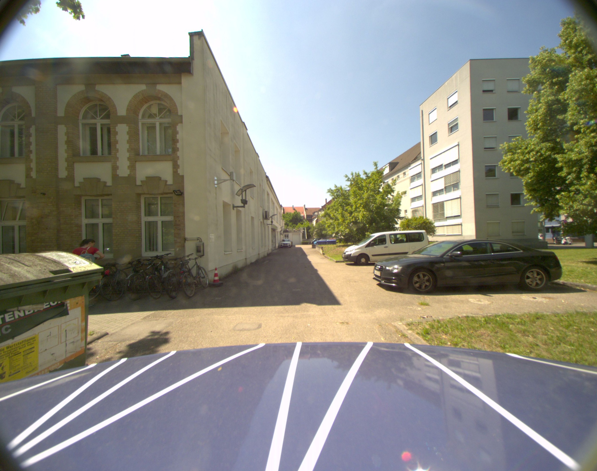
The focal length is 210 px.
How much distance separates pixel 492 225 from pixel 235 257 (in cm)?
2674

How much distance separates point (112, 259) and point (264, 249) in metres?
12.9

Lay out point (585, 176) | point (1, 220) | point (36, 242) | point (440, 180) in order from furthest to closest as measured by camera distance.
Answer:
point (440, 180)
point (585, 176)
point (1, 220)
point (36, 242)

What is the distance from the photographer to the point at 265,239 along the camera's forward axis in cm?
2164

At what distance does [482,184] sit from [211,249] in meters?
27.7

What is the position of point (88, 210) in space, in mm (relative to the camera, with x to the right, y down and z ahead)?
(-7948, -1040, 7874)

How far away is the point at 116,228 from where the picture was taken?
7255mm

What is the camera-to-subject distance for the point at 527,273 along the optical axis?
17.1 feet

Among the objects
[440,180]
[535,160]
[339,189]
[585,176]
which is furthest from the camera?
[440,180]

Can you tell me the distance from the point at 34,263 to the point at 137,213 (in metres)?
3.78

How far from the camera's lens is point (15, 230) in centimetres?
817

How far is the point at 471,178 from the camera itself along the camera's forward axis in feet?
74.2

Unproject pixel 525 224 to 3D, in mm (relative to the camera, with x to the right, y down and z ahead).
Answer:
(24139, -1404, 22442)

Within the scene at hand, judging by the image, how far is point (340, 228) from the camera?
2264cm

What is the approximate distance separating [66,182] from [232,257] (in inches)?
247

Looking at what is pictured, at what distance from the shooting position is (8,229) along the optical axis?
24.5ft

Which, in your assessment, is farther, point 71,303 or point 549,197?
point 549,197

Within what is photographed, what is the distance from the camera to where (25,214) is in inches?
283

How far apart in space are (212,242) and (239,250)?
4.31 m

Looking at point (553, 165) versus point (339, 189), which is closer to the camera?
point (553, 165)

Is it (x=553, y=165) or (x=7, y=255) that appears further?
(x=553, y=165)

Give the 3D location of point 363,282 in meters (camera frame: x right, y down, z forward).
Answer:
(2.37, 1.65, 7.81)

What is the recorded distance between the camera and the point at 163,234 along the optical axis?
803 centimetres
